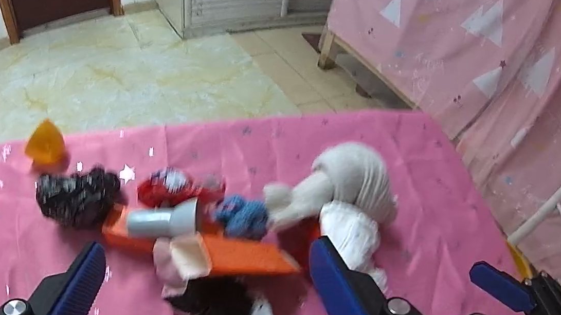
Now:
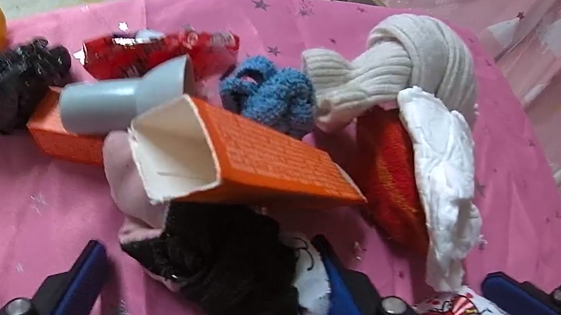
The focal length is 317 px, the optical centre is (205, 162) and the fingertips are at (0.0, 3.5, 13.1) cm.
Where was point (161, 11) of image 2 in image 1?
[177, 139]
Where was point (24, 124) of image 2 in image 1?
[98, 227]
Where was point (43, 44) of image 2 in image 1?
[102, 172]
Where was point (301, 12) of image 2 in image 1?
[276, 133]
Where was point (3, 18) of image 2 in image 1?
[61, 137]
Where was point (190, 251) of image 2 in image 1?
[198, 298]
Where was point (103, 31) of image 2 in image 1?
[139, 160]
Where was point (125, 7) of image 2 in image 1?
[151, 135]
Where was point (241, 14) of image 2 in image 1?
[232, 141]
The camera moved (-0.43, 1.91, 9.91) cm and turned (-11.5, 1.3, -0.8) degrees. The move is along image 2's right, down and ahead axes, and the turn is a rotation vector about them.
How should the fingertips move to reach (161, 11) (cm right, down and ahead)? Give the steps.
Match in image 1: (177, 139)
Lens distortion: too large to triangulate
Estimated depth ≈ 19.4 cm
Right of the camera ≈ -2.9 cm
Down from the camera ≈ -10.2 cm
From the fingertips = (right, down, depth) − fingertips = (-2.9, -10.2, 19.4) − (0.0, 3.5, 13.1) = (-2.9, -13.7, 6.3) cm
Is that point where the fingertips would close? no
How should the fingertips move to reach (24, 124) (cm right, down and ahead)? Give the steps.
Match in image 1: (98, 227)
Lens distortion: too large to triangulate
Estimated depth ≈ 13.6 cm
Right of the camera ≈ -8.8 cm
Down from the camera ≈ -1.9 cm
From the fingertips = (right, down, depth) − fingertips = (-8.8, -1.9, 13.6) − (0.0, 3.5, 13.1) = (-8.8, -5.4, 0.5) cm
Is that point where the fingertips would close? no
